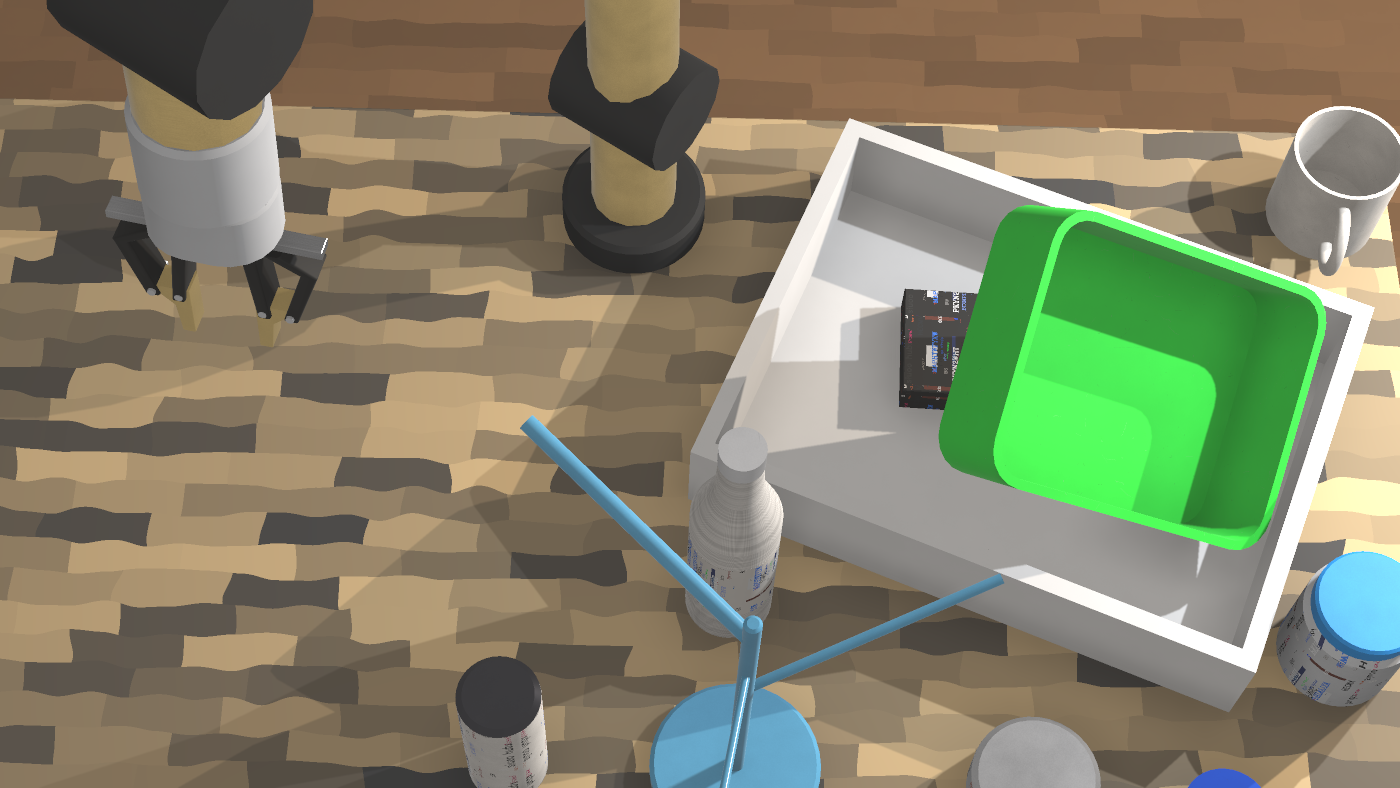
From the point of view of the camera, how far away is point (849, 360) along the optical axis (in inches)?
65.05

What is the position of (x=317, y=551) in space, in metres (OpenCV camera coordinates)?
(-0.267, 0.110, 1.573)

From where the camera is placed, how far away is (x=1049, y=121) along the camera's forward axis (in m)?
2.804

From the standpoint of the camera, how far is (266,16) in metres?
1.014

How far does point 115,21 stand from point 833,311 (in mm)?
769

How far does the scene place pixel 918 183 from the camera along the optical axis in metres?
1.677

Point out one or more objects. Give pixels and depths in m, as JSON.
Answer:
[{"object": "bin", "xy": [1132, 375], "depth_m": 1.555}, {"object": "bottle", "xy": [735, 531], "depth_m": 1.414}]

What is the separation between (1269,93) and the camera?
9.294ft

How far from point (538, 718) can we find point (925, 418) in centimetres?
39.8

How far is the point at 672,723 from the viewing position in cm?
150.7

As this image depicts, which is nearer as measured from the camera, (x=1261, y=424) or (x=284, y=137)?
(x=1261, y=424)

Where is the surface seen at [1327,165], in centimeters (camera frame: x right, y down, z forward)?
(48.2, -17.5, 173.3)

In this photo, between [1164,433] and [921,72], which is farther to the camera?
[921,72]

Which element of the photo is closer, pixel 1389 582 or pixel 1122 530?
pixel 1389 582

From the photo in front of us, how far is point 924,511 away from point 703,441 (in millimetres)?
175

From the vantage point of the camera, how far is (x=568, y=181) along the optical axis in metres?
1.680

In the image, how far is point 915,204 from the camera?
170.2cm

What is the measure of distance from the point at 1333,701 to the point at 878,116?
140.3cm
